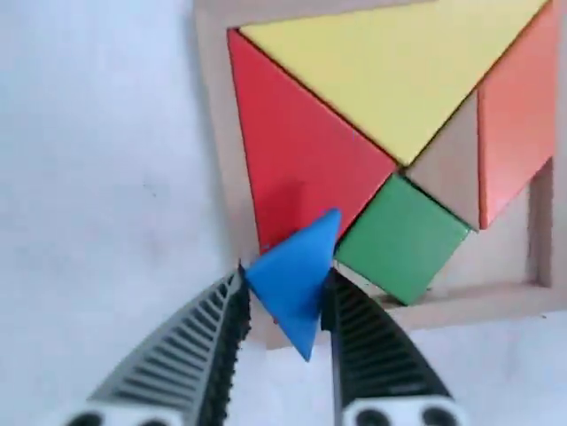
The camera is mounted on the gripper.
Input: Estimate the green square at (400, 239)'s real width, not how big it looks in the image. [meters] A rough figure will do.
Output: It's about 0.03 m across.
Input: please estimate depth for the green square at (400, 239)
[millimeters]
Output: Roughly 138 mm from the viewpoint.
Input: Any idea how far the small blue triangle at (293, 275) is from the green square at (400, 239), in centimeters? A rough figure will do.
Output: Estimated: 4 cm.
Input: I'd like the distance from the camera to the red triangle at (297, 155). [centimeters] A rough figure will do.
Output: The depth is 13 cm.
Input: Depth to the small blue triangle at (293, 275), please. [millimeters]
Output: 115 mm from the camera.
